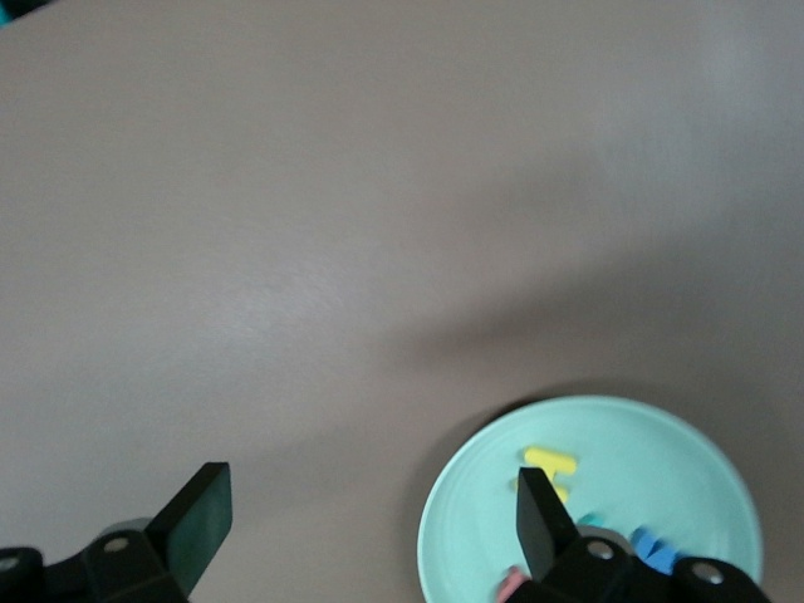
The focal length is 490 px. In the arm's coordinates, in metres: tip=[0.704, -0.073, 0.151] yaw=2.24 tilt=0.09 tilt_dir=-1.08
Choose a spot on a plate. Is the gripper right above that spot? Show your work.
Plate: at (648, 471)
Going straight down, the gripper lands at: (411, 385)
Gap right in the picture ~ 0.149 m
Gap up in the picture ~ -0.054 m
Picture right, in the arm's axes = (cos(yaw), sin(yaw)) = (cos(2.24), sin(2.24)) = (-0.620, 0.784)
Picture up, in the arm's axes = (-sin(yaw), cos(yaw)) = (-0.784, -0.620)
Move = gap right * picture right + gap up * picture up = 0.149 * (-0.620, 0.784) + (-0.054) * (-0.784, -0.620) = (-0.050, 0.150) m
Goal = tip + move = (0.704, -0.073) + (-0.050, 0.150) = (0.654, 0.077) m
Length of the move = sqrt((-0.050)**2 + 0.150**2) = 0.158 m
Lined up (within 0.02 m)? 0.158 >= 0.02, so no
